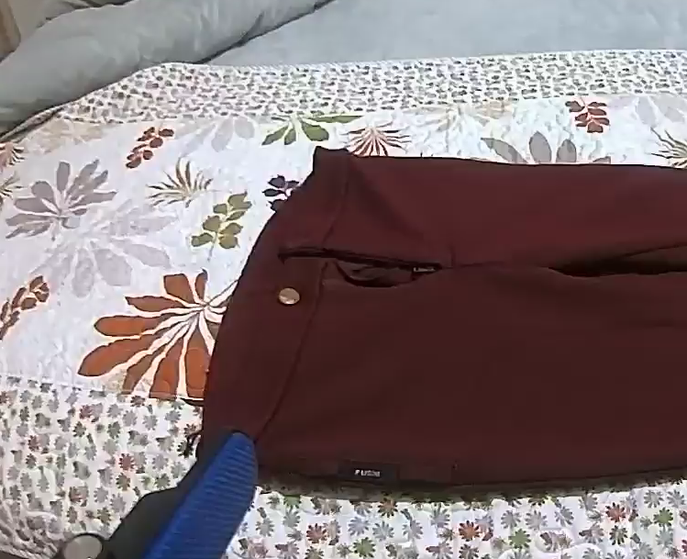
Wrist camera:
(1) what is distance of the floral quilted bedspread near (52, 285) to the camera
[centimeters]
Solution: 54
(2) what is distance of pixel (438, 452) to the camera
[centimeters]
Solution: 35
(3) what is distance of pixel (337, 161) to the camera
[centimeters]
Solution: 60
(4) what is distance of pixel (457, 463) to the camera
[centimeters]
Solution: 34
